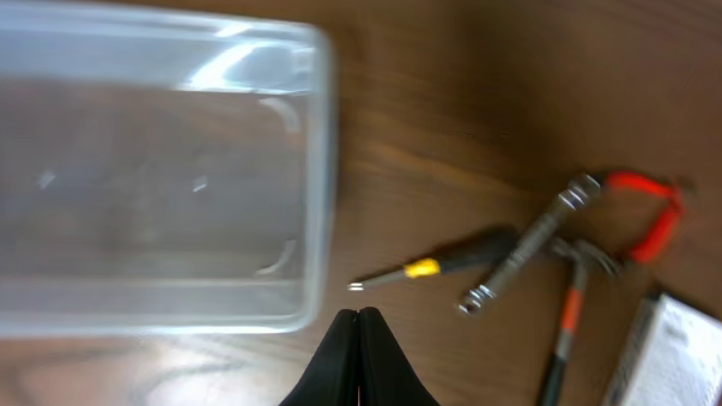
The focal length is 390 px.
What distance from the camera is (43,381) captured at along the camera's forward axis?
296 millimetres

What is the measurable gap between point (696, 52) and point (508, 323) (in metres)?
0.320

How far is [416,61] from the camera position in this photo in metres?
0.343

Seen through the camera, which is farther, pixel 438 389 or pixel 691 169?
pixel 691 169

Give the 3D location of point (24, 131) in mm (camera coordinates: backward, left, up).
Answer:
(-300, 269, 57)

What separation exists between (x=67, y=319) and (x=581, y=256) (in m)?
0.431

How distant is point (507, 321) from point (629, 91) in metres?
0.245

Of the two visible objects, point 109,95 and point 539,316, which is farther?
point 539,316

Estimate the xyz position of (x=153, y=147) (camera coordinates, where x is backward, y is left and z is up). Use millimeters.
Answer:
(-312, 170, 45)

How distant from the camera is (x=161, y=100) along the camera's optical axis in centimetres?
31.4

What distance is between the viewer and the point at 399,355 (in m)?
0.068

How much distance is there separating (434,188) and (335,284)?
0.387 ft

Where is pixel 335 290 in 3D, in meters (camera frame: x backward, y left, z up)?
(-0.327, 0.021, -0.073)

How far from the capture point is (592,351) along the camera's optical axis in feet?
1.159

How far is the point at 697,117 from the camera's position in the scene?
1.232ft

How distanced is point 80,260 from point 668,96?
0.542 metres

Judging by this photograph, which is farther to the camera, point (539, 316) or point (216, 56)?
point (539, 316)

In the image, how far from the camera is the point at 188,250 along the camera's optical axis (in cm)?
31.3

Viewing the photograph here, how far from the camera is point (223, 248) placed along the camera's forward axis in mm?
317

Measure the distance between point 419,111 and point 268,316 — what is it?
0.710 ft

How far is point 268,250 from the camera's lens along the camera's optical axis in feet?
1.053
